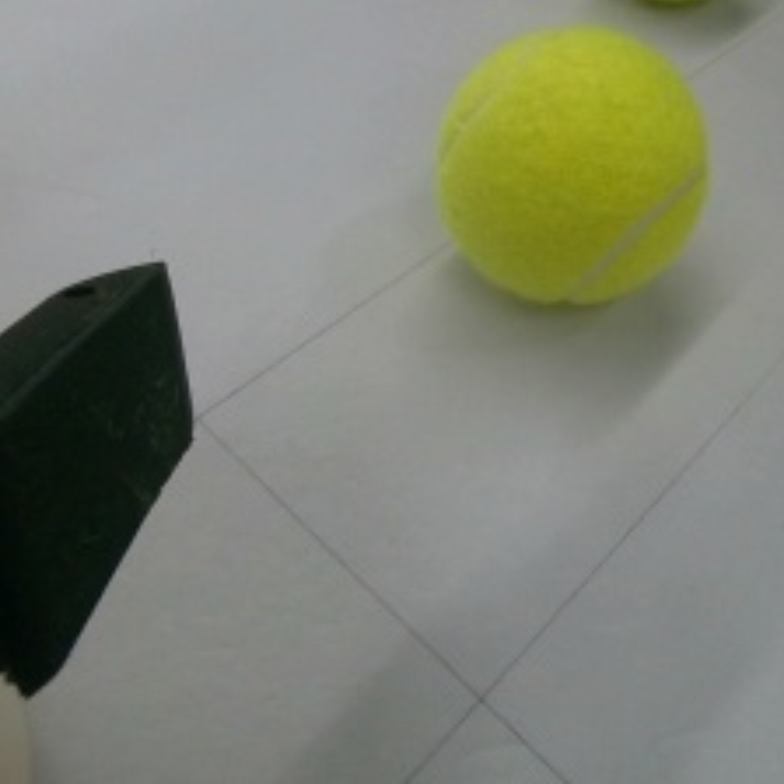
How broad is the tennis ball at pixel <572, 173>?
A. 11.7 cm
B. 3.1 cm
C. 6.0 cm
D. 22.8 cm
C
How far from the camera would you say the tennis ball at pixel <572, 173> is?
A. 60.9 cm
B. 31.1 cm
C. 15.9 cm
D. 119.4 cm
C
